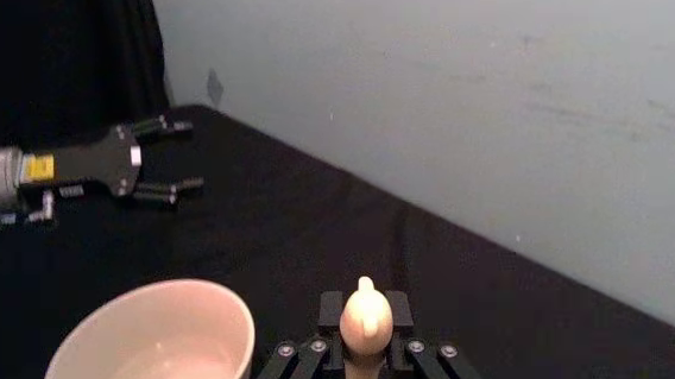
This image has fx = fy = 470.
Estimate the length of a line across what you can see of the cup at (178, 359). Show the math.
True span ≈ 13.0 cm
Endpoints: (52, 361), (251, 358)
Span in pixels = √((251 − 52)² + (361 − 358)²) = 199 px
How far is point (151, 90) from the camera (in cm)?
102.8
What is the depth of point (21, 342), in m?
0.401
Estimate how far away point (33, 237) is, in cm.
54.8
